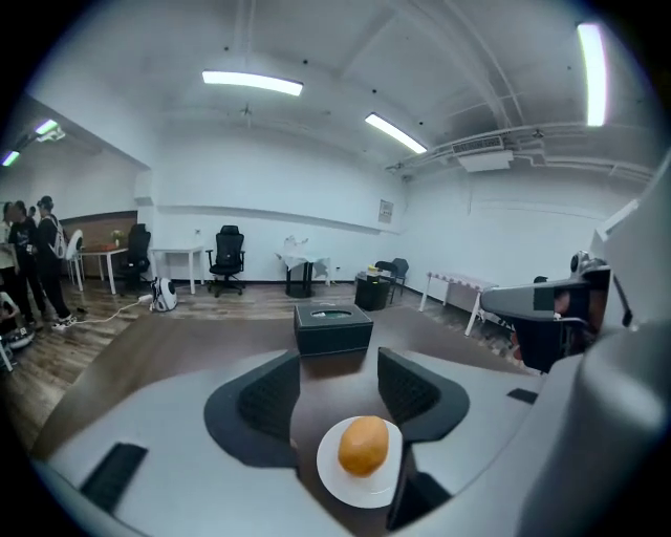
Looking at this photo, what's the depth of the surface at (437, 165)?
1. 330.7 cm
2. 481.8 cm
1
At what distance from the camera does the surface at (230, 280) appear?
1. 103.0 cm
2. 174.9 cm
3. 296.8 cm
3
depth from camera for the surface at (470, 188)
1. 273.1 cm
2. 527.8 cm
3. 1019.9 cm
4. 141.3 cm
1
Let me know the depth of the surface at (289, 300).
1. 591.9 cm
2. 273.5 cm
2
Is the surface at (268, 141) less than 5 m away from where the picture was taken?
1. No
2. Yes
2
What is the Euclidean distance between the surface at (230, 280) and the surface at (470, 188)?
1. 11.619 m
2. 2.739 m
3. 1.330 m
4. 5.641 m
4
